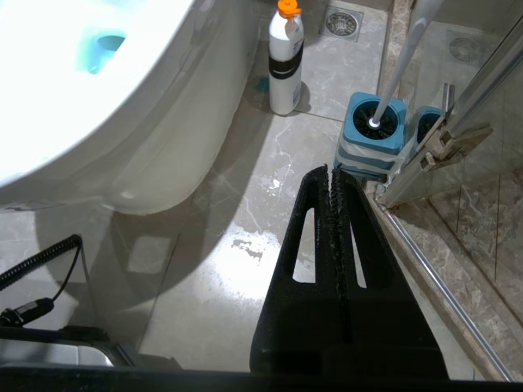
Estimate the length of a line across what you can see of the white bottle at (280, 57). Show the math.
Actual span ≈ 6.4 cm
Edge pixels: (268, 57), (302, 58)
Apparent span = √((302 − 268)² + (58 − 57)²) = 34 px
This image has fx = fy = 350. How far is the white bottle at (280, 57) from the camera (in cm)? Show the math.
Distance = focal length × actual span / apparent span = 350 × 6.4 / 34 = 65.9 cm
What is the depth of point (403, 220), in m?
0.68
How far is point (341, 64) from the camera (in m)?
0.86
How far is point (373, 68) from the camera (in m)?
0.87
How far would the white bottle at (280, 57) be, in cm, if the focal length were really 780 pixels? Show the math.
Distance = focal length × actual span / apparent span = 780 × 6.4 / 34 = 146.8 cm
